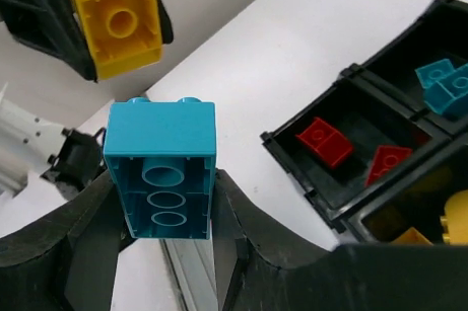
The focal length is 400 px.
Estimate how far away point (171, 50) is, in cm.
86.3
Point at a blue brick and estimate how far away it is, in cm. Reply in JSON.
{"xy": [160, 144], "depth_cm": 11.2}
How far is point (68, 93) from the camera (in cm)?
85.6
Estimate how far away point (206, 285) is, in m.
0.477
